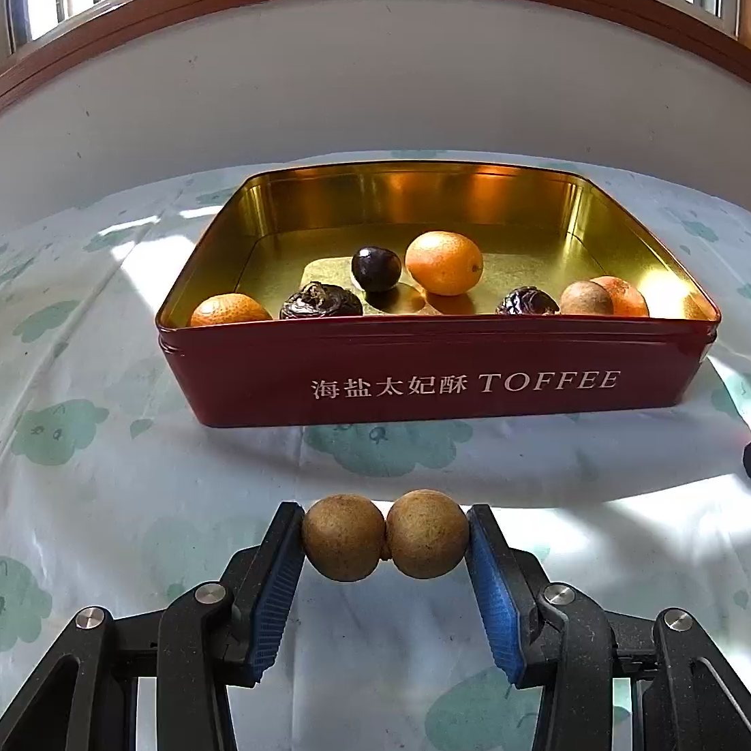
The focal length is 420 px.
Q: One person says the bright orange citrus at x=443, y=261 is left of the wrinkled dark passion fruit at x=318, y=300 in the camera view; another says right. Which word did the correct person use: right or left?
A: right
Q: If you listed the objects in the order a Hebrew reader scans a line, which comes first, the bright orange citrus or the wrinkled dark passion fruit at x=318, y=300?
A: the bright orange citrus
